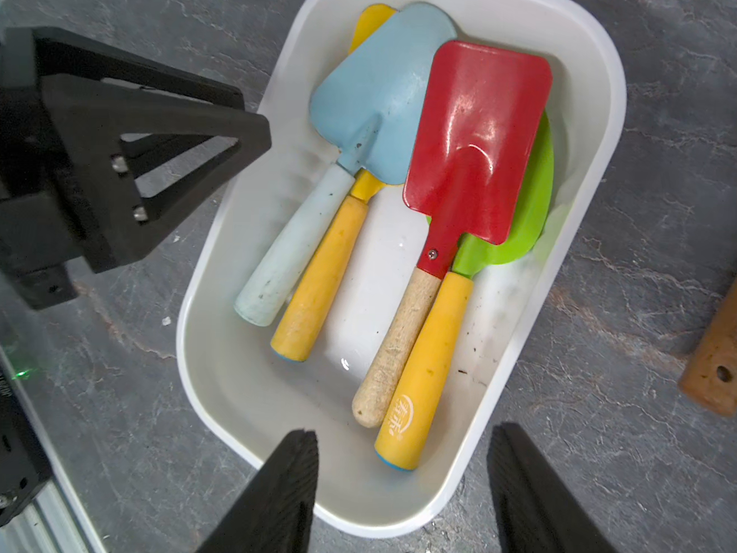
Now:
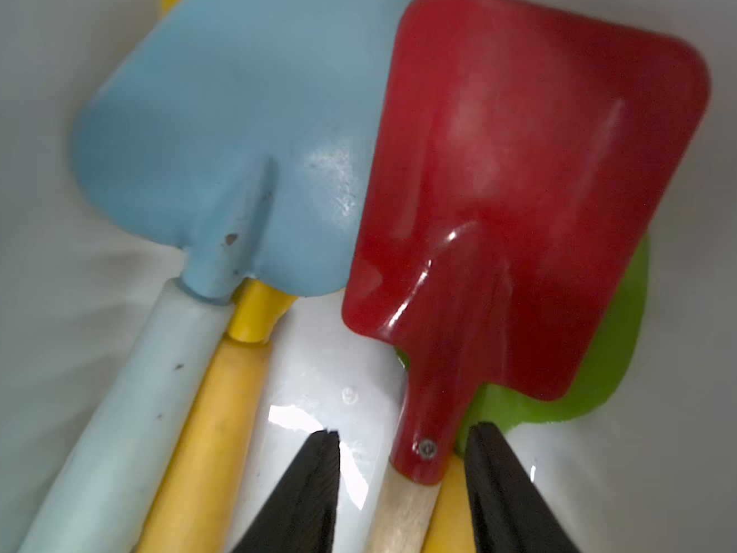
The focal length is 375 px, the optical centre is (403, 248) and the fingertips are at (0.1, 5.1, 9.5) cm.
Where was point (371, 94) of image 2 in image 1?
[422, 88]
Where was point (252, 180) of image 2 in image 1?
[371, 122]
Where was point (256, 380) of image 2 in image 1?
[359, 217]
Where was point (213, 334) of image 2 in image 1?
[346, 186]
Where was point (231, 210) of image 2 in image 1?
[360, 134]
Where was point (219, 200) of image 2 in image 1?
[356, 129]
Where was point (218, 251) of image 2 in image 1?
[353, 150]
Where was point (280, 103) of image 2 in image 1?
[385, 89]
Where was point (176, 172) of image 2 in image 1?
[342, 115]
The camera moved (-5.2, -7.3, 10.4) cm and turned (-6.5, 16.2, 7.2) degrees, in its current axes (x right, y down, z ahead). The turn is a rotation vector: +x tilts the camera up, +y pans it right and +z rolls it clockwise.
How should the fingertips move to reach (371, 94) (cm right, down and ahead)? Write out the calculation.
In image 1: (422, 88)
Lens distortion: small
Without the rotation = (422, 88) rotated by (6.5, -16.2, -7.2) degrees = (287, 34)
Disparity in x = 287 - 371 = -84 px
Pixels from centre = 287 - 403 = -116 px
Depth = (focal length · move right - pixels from centre · move ahead) / disparity = (375 · (-5.2) - (-116) · 10.4) / (-84) = (-1950 - (-1206.4)) / (-84) = -743.6 / (-84) = 8.9 cm
Right of the camera ≈ -0.7 cm
Down from the camera ≈ -3.4 cm
From the fingertips = (right, down, depth) - fingertips = (-0.7, -3.4, 8.9) - (0.1, 5.1, 9.5) = (-0.8, -8.5, -0.6) cm
Would closing now pinch that exact spot? no
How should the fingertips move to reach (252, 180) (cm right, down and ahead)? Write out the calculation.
In image 1: (371, 122)
Lens distortion: small, but non-square pixels can throw off triangulation
Depth by eye ≈ 10.0 cm
Right of the camera = (x - centre x) · depth / focal length = (252 - 403) · 10.0 / 375 = -4.0 cm
Down from the camera = (y - centre y) · depth / focal length = (180 - 248) · 10.0 / 375 = -1.8 cm
From the fingertips = (right, down, depth) - fingertips = (-4.0, -1.8, 10.0) - (0.1, 5.1, 9.5) = (-4.1, -6.9, 0.5) cm
Would closing now pinch that exact spot? no
